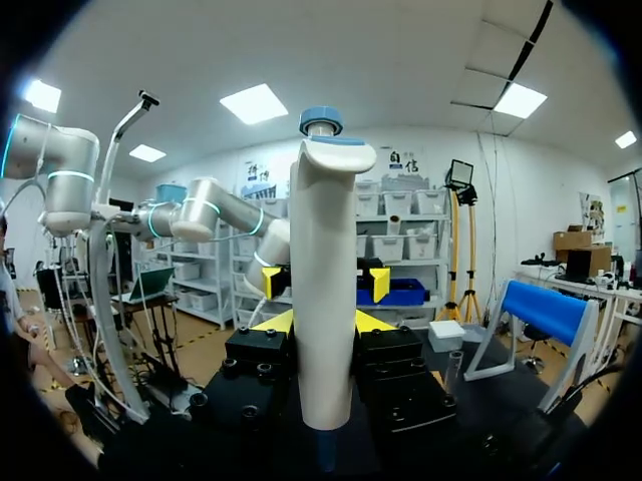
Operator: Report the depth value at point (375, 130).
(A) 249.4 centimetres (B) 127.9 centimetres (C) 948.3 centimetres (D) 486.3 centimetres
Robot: (A)
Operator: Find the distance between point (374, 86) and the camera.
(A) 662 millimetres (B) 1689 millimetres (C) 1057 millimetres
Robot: (B)
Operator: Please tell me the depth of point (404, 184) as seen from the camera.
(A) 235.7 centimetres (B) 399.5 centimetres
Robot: (A)
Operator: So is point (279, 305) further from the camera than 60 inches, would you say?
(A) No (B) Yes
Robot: (B)
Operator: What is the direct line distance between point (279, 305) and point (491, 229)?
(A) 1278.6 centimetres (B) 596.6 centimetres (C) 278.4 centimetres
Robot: (C)
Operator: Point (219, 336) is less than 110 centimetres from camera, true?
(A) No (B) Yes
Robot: (A)
